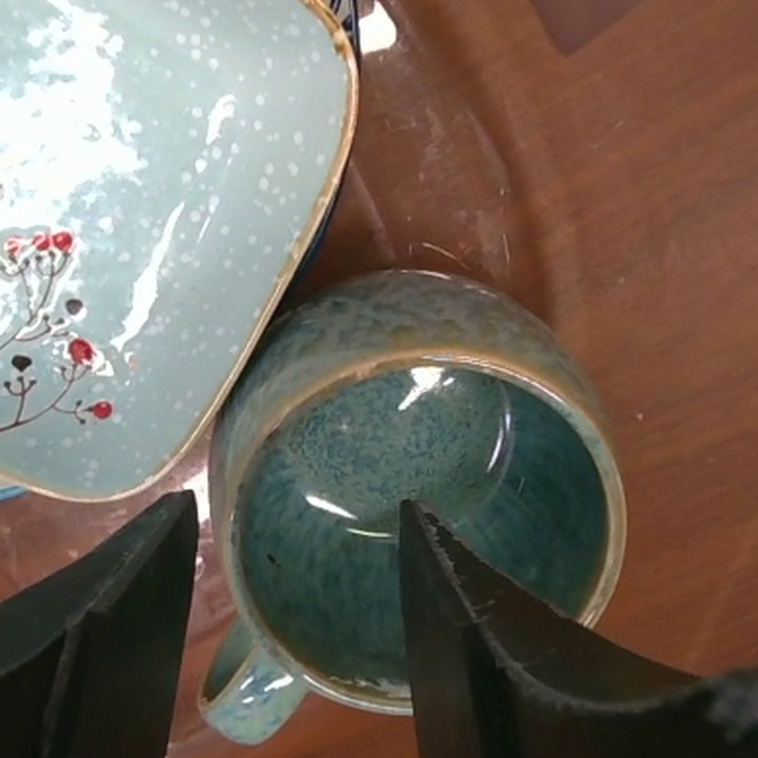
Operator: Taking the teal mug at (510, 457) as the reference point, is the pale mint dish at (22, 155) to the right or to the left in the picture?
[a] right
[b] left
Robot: [b] left
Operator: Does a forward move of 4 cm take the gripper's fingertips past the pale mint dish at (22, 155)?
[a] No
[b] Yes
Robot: [a] No
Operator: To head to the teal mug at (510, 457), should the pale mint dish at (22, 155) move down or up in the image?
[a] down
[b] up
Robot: [a] down
